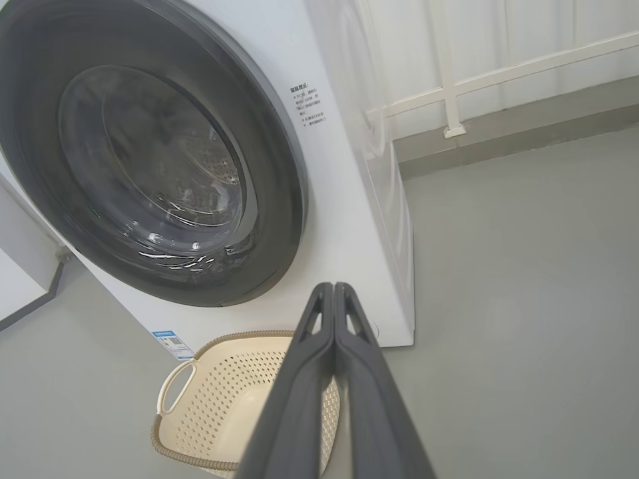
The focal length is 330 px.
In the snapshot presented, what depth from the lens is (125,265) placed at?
586 millimetres

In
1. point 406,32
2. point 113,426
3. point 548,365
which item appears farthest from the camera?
point 406,32

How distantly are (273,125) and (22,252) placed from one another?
185.4 centimetres

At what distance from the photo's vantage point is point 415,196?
1113 millimetres

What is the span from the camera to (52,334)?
49.44 inches

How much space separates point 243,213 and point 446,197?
757 millimetres

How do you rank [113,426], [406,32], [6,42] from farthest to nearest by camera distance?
[406,32] > [113,426] > [6,42]

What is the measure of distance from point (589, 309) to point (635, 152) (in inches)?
24.87

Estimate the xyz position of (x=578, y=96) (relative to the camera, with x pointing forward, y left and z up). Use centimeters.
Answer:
(114.4, -90.8, 50.4)

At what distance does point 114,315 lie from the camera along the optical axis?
119.9 cm

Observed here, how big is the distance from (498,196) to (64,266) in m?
2.203

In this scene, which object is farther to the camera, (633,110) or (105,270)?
(633,110)

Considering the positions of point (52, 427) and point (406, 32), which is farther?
point (406, 32)

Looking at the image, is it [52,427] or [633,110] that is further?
[633,110]

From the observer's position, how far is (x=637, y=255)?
2.002 feet

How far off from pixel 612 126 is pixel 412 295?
0.920 meters

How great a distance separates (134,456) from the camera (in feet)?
2.086

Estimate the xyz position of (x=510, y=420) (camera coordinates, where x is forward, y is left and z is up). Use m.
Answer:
(0.455, -0.283, -0.269)

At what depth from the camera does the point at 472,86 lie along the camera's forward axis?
116.4 centimetres

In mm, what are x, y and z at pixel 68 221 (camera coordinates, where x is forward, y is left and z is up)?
(554, 426, 31)

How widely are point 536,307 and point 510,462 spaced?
11.74 inches

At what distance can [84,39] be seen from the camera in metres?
0.381

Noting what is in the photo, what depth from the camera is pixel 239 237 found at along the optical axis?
0.520 meters
